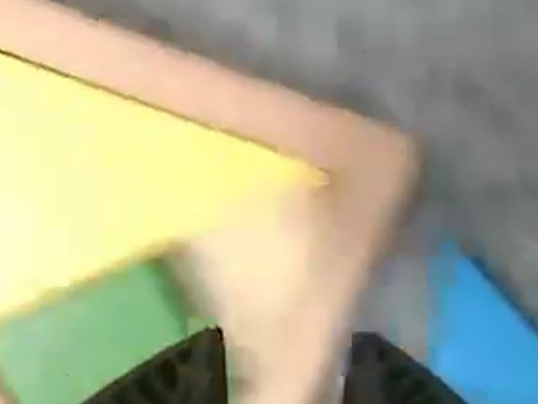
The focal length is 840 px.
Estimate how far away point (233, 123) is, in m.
0.152
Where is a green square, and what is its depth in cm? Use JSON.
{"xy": [84, 337], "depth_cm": 16.2}
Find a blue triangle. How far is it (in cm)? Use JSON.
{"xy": [501, 337], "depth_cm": 16.6}
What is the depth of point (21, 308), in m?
0.162
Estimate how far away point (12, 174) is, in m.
0.156
